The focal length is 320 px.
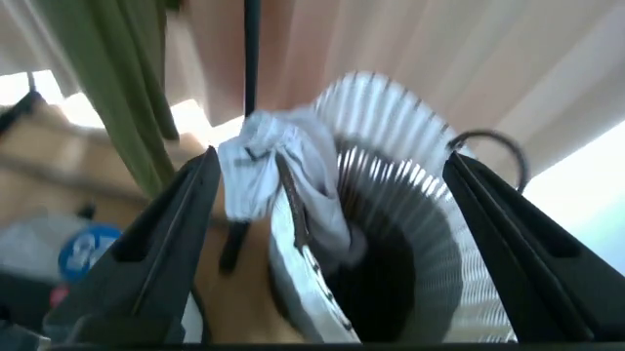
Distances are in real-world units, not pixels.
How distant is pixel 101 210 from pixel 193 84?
390 mm

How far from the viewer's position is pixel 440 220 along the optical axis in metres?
0.590

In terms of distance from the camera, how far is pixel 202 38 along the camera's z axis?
0.707 metres

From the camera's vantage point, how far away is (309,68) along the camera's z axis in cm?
74.8

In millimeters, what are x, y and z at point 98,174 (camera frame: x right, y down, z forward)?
(-540, -6, 803)

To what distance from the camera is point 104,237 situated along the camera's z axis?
54.2 cm

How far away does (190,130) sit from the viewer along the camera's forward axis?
89.2 centimetres

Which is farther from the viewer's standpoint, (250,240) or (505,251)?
(250,240)

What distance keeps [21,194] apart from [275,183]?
0.750 metres

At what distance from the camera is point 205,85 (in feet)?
2.738

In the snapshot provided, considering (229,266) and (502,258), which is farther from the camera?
(229,266)

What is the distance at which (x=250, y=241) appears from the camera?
0.818m

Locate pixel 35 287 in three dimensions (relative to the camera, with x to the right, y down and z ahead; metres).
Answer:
(-0.449, 0.182, 0.514)

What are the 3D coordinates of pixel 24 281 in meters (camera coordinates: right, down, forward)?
(-0.467, 0.172, 0.515)

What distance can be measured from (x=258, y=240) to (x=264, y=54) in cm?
45.4

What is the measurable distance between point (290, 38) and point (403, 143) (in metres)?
0.328

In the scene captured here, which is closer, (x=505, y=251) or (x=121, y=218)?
(x=505, y=251)

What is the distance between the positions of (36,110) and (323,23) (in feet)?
2.634

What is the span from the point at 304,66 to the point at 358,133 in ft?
0.718

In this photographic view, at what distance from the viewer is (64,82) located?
87.1cm

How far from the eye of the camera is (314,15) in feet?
2.089
